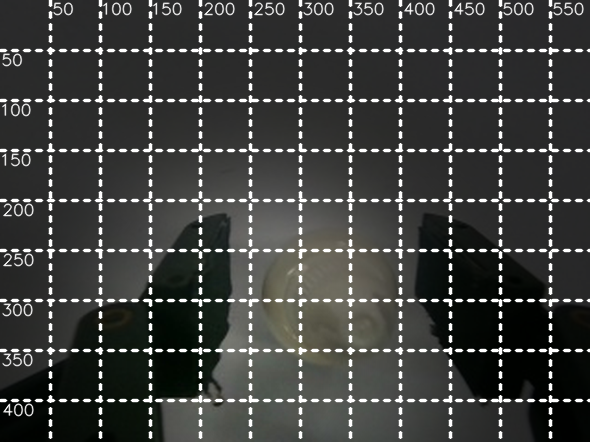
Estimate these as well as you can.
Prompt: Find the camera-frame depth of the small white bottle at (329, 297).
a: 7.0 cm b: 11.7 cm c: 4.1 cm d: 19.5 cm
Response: b: 11.7 cm

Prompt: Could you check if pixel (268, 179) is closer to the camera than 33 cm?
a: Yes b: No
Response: a: Yes

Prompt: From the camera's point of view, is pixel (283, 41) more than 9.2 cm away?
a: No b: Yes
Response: b: Yes

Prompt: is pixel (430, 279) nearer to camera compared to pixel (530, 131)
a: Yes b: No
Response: a: Yes

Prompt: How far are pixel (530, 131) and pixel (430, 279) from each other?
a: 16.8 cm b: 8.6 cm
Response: b: 8.6 cm

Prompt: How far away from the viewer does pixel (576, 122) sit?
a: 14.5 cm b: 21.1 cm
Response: a: 14.5 cm

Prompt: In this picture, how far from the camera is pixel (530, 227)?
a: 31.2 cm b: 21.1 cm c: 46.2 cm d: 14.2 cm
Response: d: 14.2 cm

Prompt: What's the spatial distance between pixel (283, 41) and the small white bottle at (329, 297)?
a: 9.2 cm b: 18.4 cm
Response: a: 9.2 cm

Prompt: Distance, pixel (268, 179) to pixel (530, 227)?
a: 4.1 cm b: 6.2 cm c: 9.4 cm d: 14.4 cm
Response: c: 9.4 cm

